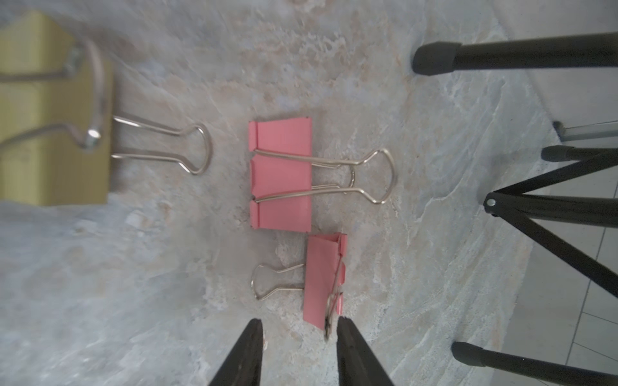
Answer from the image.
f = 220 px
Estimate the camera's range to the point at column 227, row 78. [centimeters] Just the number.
10.7
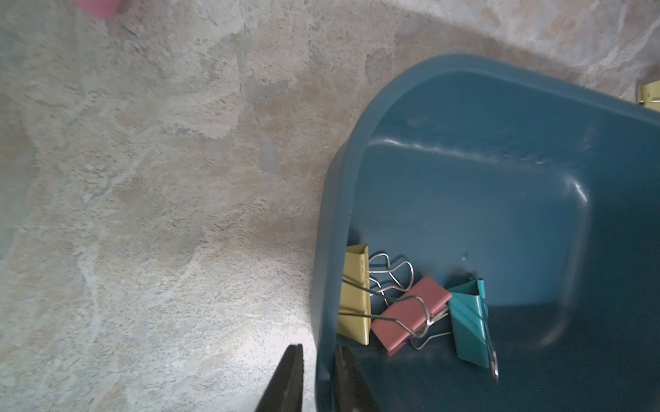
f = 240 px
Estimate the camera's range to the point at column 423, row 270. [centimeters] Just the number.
16.2
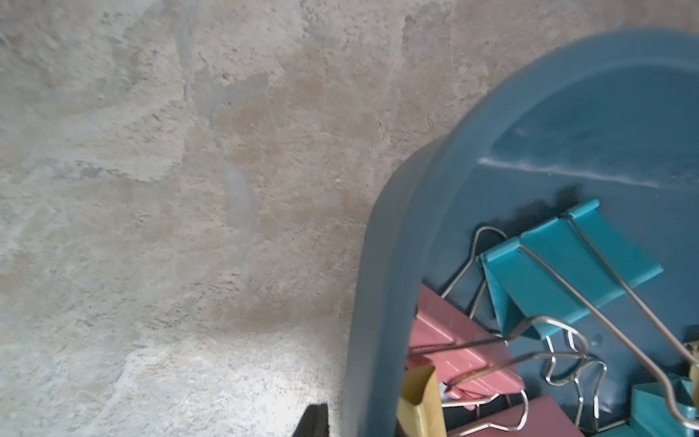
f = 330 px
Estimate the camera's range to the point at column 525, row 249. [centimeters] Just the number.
11.6
